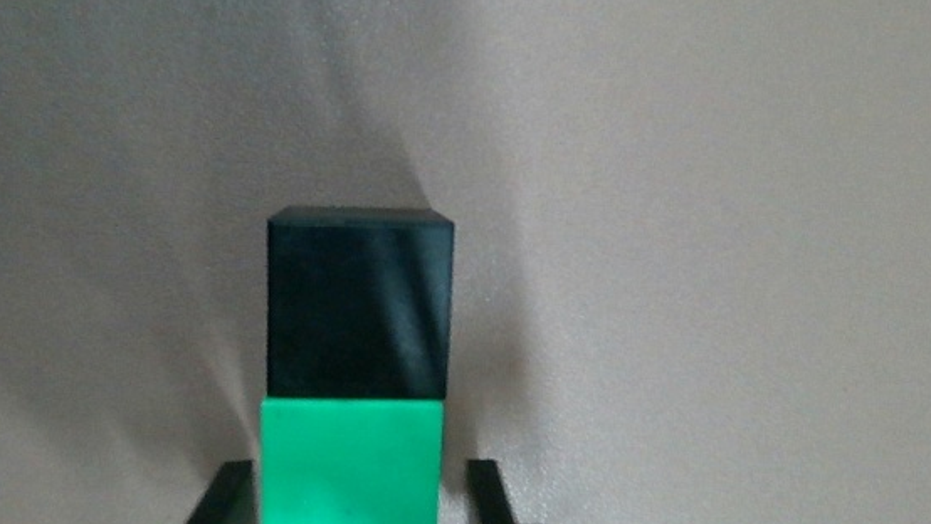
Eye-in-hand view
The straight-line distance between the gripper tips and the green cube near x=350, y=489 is 4.7 centimetres.
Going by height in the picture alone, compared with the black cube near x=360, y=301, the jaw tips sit lower.
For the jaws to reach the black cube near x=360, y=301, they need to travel 0.3 centimetres to the right, 5.6 centimetres up and 4.0 centimetres back.
